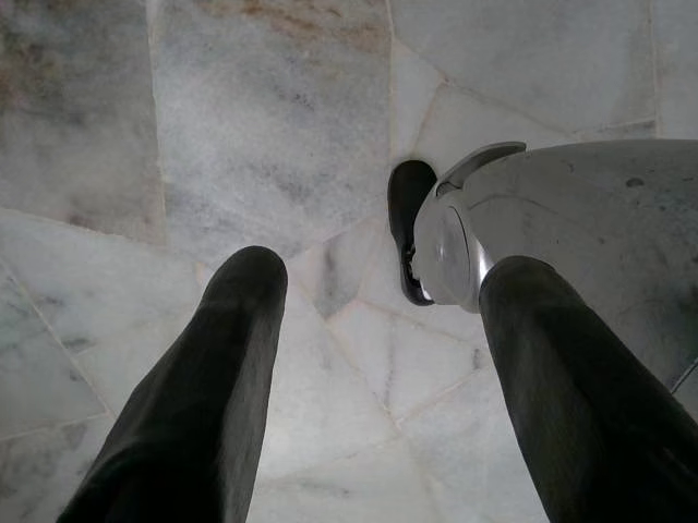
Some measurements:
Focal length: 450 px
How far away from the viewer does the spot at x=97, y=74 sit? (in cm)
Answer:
around 58.0 centimetres
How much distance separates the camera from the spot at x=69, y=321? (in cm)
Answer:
around 65.4 centimetres
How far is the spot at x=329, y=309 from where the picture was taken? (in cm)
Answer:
around 64.5 centimetres
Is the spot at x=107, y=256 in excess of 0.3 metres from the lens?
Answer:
yes
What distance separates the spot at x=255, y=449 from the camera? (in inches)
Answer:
around 3.0 inches
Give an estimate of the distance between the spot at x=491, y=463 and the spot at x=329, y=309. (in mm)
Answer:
around 353 millimetres
